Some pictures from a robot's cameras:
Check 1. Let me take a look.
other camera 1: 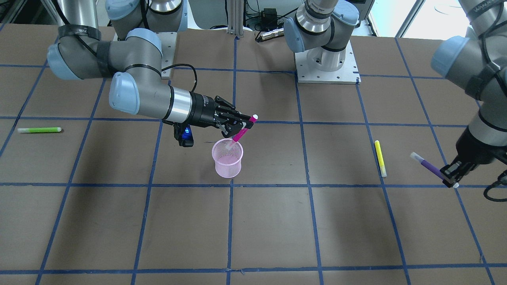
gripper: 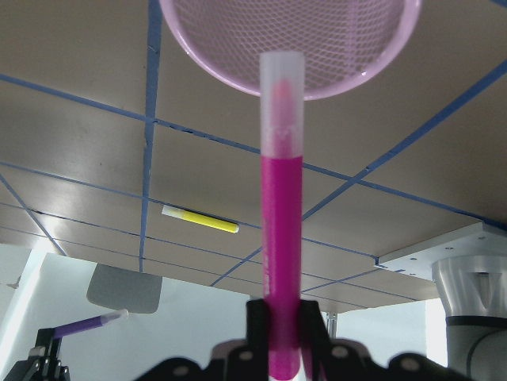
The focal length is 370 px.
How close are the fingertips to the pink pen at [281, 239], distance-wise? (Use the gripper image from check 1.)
4.8 cm
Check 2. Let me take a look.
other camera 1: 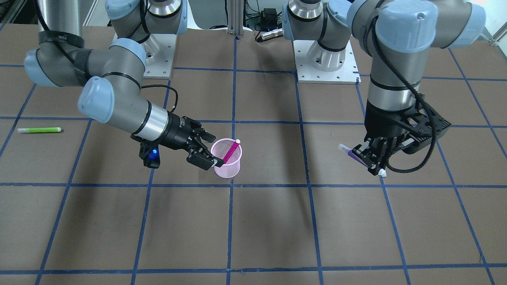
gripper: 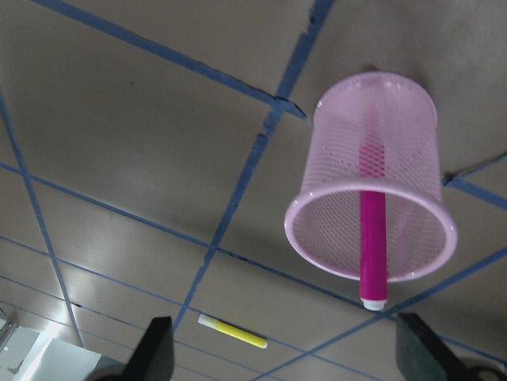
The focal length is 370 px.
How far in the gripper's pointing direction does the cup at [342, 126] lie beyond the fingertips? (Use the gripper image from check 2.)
5.9 cm
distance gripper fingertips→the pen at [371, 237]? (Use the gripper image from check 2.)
7.8 cm
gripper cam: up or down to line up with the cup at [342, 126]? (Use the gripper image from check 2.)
up
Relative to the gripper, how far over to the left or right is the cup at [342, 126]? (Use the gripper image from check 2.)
right 3.7 cm
